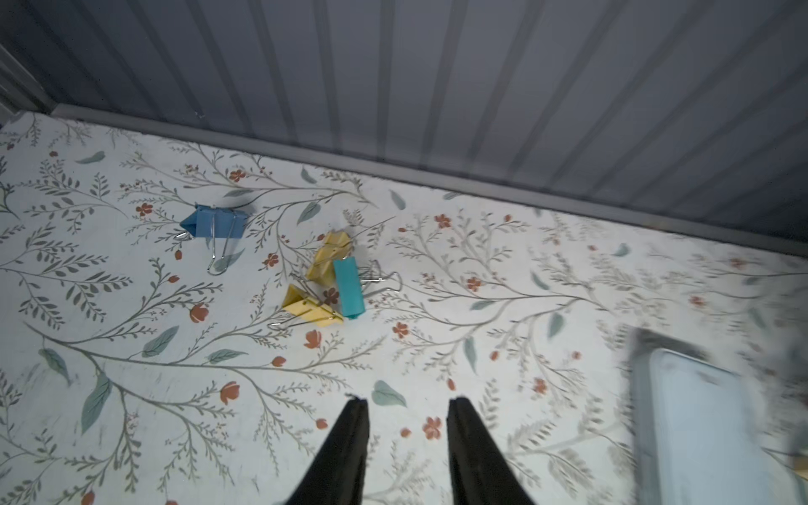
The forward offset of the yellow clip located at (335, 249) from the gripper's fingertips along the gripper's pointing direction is 18.2 cm.
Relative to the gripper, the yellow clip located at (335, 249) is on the left.
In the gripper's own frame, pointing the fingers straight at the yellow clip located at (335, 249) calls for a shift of 6.5 cm left and 3.3 cm down.
